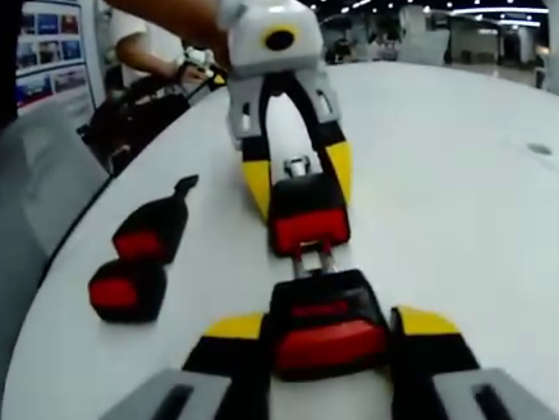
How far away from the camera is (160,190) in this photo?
1.048ft

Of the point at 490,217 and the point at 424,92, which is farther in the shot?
the point at 424,92

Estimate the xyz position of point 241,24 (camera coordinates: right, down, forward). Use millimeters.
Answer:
(-31, -122, 149)

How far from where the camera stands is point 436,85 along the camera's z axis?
0.598m

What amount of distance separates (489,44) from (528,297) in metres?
6.152

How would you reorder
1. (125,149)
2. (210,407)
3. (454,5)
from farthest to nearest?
(454,5) > (125,149) > (210,407)

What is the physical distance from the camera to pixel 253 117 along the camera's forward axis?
20.4 centimetres

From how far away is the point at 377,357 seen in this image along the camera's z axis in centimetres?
9.2

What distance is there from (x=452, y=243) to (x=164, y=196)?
29.4cm

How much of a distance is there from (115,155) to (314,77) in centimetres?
183.3

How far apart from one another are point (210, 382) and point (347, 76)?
3.556 feet

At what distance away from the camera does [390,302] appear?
126 millimetres

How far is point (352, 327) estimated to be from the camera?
9.4cm

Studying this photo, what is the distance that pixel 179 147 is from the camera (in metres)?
0.467

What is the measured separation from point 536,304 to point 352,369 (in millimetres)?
107

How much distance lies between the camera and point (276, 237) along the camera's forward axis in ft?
0.548

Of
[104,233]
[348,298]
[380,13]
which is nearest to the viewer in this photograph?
[348,298]

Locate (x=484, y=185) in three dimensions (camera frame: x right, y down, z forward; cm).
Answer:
(17.9, -2.0, 18.7)

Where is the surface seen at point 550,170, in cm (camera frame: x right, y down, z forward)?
(28.5, -3.7, 17.4)

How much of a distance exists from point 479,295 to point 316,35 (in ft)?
0.641

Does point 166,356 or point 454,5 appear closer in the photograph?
point 166,356

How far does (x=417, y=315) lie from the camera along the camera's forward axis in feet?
0.294

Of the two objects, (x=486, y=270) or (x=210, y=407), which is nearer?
(x=210, y=407)
